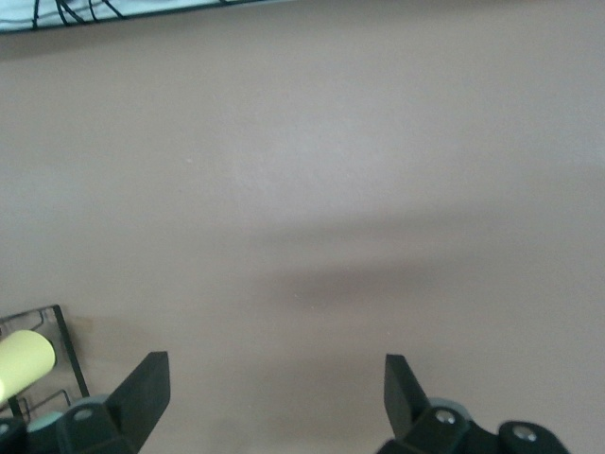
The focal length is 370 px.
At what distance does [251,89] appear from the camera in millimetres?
531

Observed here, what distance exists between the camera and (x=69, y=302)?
0.589 metres

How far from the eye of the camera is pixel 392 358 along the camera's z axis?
0.472ft

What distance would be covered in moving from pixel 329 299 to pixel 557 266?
1.109ft

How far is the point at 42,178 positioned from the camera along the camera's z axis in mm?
568

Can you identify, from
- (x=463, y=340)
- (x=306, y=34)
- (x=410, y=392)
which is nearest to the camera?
(x=410, y=392)

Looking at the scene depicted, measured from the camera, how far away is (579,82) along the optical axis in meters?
0.501

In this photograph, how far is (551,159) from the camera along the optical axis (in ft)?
1.690

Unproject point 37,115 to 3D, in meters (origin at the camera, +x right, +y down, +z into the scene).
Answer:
(-0.411, -0.173, 0.556)

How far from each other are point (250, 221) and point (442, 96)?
0.330 m

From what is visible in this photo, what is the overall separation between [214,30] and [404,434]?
56.4 cm

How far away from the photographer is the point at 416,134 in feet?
1.718

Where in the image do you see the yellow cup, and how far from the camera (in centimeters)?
(24, 360), 48.9 centimeters

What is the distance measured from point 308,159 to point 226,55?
0.191m

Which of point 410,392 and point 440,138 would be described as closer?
point 410,392

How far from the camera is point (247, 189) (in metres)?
0.549

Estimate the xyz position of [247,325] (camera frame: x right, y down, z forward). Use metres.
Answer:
(-0.091, 0.153, 0.574)

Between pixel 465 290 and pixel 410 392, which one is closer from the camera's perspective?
pixel 410 392
